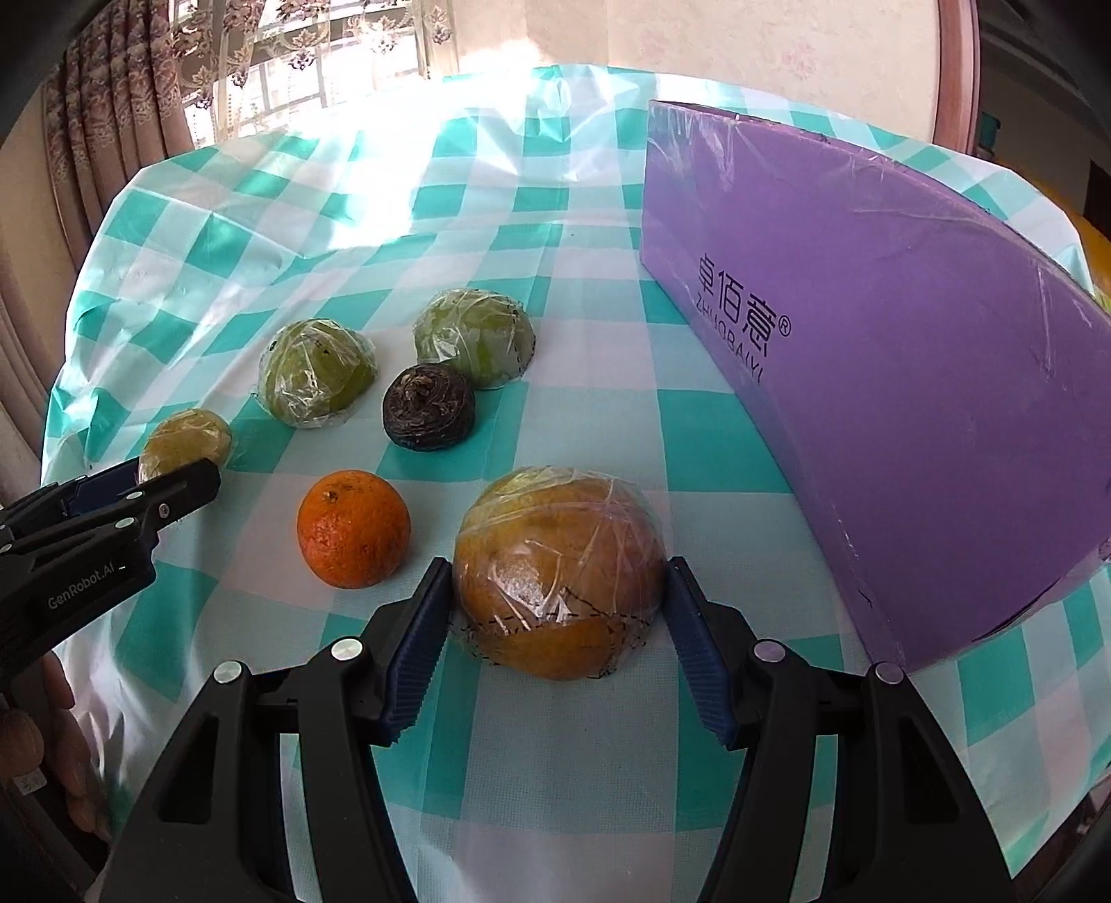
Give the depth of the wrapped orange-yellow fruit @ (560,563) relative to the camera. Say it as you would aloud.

ten centimetres

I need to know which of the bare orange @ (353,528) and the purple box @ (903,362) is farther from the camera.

the bare orange

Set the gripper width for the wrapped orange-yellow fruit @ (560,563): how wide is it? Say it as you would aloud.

five centimetres

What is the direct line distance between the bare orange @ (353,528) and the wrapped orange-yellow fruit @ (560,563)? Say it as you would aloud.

six centimetres

